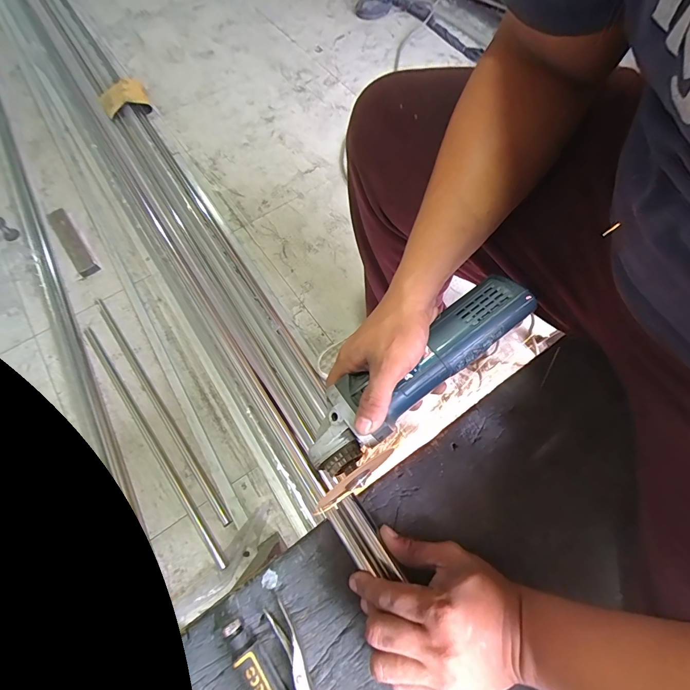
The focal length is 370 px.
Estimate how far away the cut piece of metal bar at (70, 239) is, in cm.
105.2
